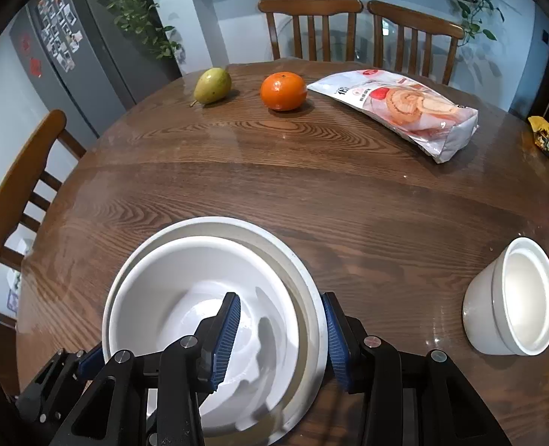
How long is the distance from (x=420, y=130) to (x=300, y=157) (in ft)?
0.429

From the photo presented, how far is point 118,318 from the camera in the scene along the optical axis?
0.110m

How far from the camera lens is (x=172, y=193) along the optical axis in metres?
0.235

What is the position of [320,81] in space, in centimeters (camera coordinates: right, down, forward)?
(6.7, -21.2, 29.4)

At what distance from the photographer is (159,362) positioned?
0.223 ft

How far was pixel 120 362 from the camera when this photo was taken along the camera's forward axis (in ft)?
0.193

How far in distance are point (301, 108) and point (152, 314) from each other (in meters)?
0.291

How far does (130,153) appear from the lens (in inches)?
11.98

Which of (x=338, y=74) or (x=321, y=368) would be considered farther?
(x=338, y=74)

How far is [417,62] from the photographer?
69.3 cm

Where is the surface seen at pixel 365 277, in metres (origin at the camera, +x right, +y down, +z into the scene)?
(0.068, 0.040, 0.159)

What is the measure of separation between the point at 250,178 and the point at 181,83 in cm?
38.9

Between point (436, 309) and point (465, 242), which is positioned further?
point (465, 242)

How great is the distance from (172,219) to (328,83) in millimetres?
278

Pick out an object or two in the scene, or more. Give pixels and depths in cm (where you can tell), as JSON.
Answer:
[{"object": "wider outer bowl", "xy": [282, 258], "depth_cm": 11.8}, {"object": "snack bag", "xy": [402, 110], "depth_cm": 19.7}, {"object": "grey fridge", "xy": [61, 53]}, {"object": "round wooden table", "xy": [320, 192], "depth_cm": 20.5}, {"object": "smaller inner bowl", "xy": [162, 282], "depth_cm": 14.0}, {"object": "green pear", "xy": [213, 85], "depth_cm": 29.5}]

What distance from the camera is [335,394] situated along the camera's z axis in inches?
4.68

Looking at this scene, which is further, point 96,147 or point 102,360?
point 96,147

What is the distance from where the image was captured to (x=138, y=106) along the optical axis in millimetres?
414
